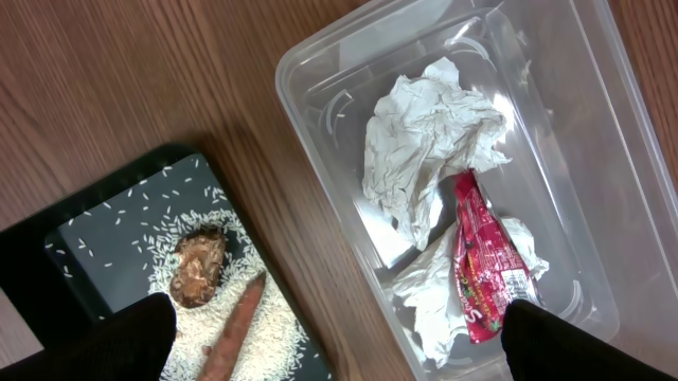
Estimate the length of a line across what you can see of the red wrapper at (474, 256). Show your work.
True span: about 4.8 cm
Opposite edges: (453, 262), (514, 246)
Apparent span = sqrt((514 - 453)^2 + (262 - 246)^2) = 63 px
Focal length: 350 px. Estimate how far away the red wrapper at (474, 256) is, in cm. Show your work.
Depth = focal length * true span / apparent span = 350 * 4.8 / 63 = 26.7 cm
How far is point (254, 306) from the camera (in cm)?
29.7
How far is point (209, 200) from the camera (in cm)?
29.5
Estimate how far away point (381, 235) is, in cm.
30.6
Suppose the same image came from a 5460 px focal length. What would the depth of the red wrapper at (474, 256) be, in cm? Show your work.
Depth = focal length * true span / apparent span = 5460 * 4.8 / 63 = 416.0 cm
